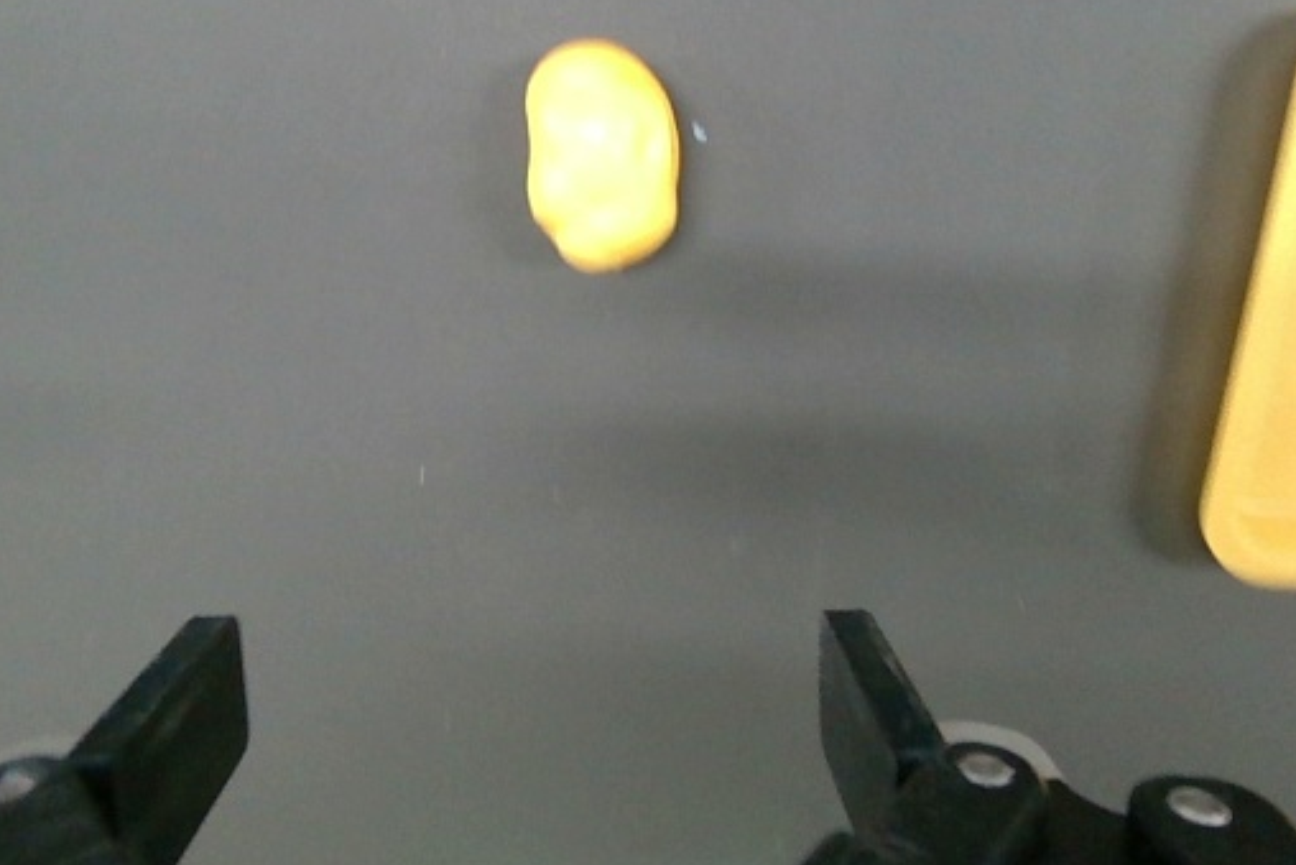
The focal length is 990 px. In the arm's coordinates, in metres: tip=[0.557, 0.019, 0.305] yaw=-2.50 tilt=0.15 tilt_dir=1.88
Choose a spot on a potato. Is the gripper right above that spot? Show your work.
Potato: pixel (603, 159)
Spot straight below the gripper: (606, 288)
Error right in the image: about 0.001 m
Error up in the image: about 0.064 m
Image right, in the arm's axes = (cos(yaw), sin(yaw)) = (cos(-2.50), sin(-2.50)) = (-0.801, -0.598)
Image up, in the arm's axes = (-sin(yaw), cos(yaw)) = (0.598, -0.801)
Move = error right * image right + error up * image up = 0.001 * (-0.801, -0.598) + 0.064 * (0.598, -0.801) = (0.037, -0.052) m
Goal = tip + move = (0.557, 0.019) + (0.037, -0.052) = (0.594, -0.033) m
Distance to move = sqrt(0.037^2 + (-0.052)^2) = 0.064 m
Lined up (within 0.02 m)? 0.064 >= 0.02, so no
